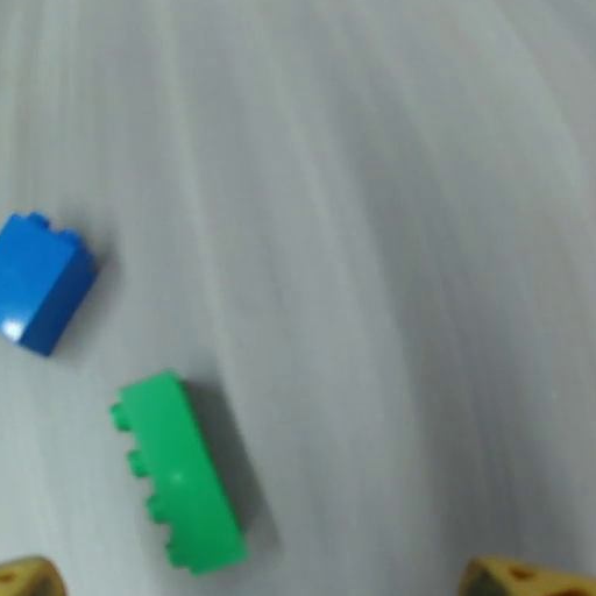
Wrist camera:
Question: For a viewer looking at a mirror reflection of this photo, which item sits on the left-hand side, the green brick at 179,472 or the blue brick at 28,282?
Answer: the green brick

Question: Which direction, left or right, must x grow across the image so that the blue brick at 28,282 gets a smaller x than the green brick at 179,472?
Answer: right

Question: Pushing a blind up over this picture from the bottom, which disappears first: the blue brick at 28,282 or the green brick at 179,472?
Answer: the green brick

